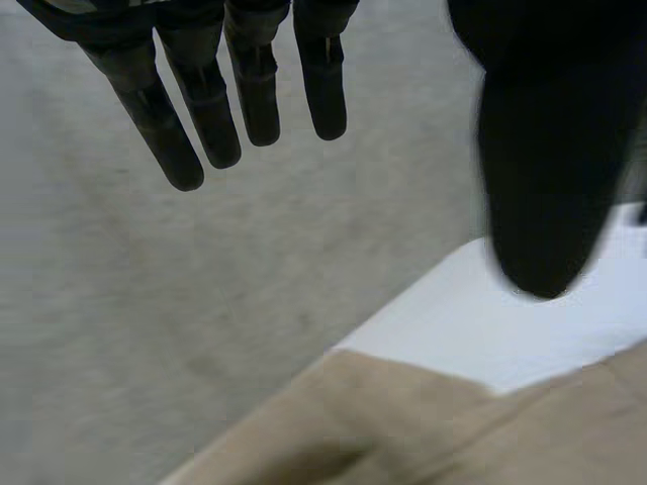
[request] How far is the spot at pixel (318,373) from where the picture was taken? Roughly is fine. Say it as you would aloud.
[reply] sixty-four centimetres
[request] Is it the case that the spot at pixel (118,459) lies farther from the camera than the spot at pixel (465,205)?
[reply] no
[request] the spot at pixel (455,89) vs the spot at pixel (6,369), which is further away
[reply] the spot at pixel (455,89)
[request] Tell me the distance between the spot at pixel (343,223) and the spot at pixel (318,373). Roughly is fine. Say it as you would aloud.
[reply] twenty-eight centimetres
